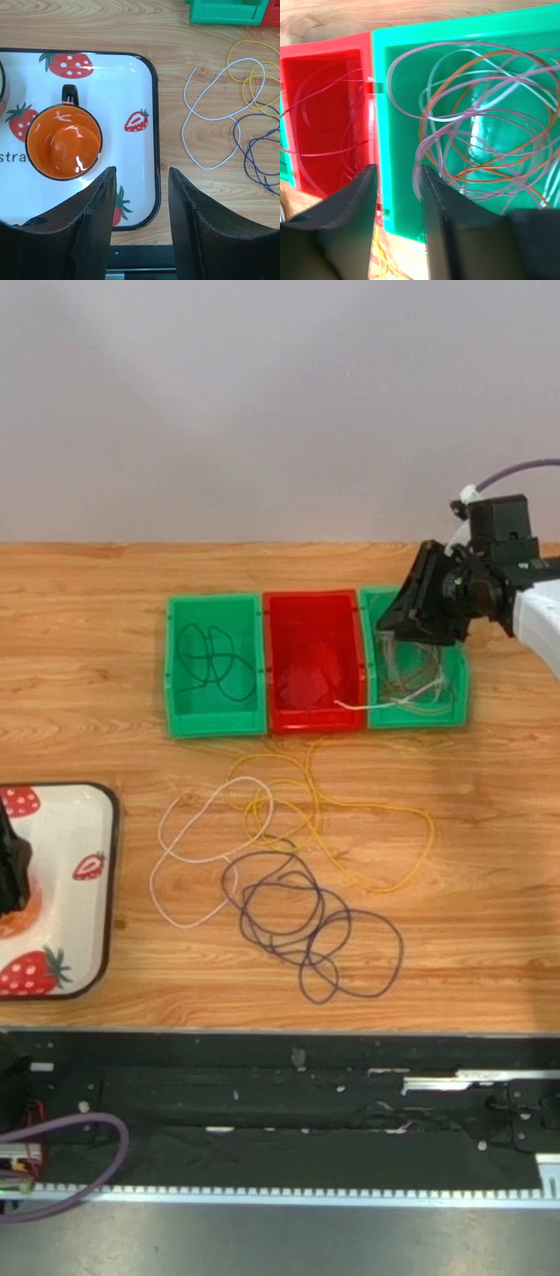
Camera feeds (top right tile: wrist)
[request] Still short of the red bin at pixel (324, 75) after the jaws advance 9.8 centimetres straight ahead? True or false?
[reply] True
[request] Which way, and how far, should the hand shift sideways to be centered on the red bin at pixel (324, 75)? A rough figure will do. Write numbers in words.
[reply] Eight centimetres left
